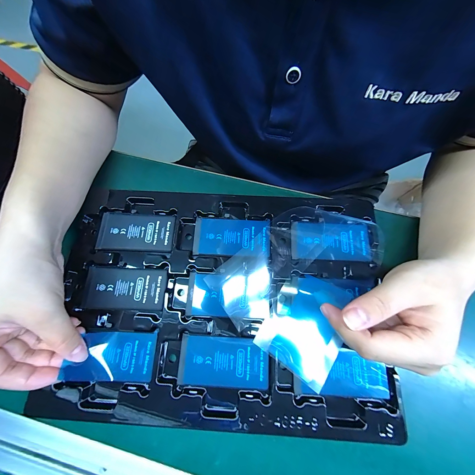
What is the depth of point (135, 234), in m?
0.25
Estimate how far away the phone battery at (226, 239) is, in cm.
25.0
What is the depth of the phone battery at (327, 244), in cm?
24.7
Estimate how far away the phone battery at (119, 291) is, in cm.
23.3
